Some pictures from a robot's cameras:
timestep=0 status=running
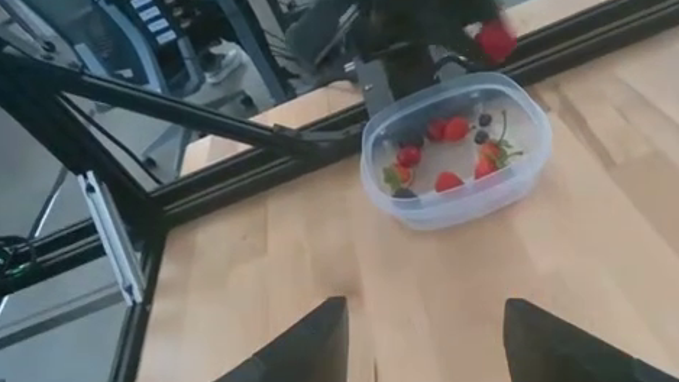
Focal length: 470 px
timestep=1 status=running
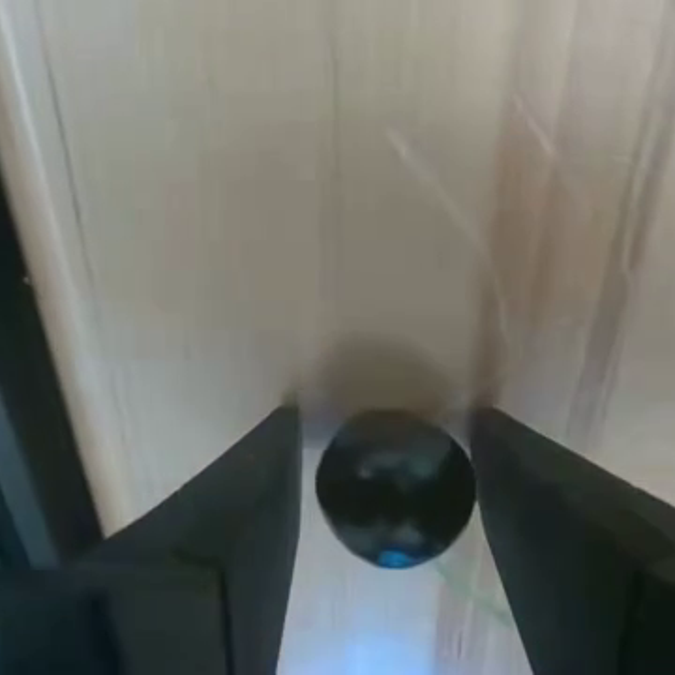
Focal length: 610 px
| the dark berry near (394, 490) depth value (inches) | 4 |
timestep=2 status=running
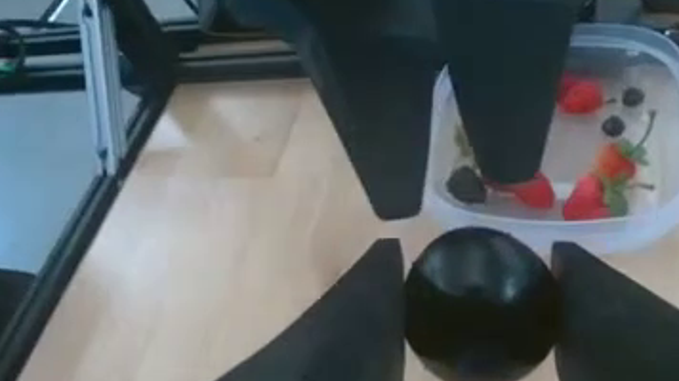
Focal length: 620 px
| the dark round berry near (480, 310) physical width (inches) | 1 |
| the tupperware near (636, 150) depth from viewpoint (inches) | 16 |
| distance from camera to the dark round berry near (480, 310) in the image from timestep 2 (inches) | 3 |
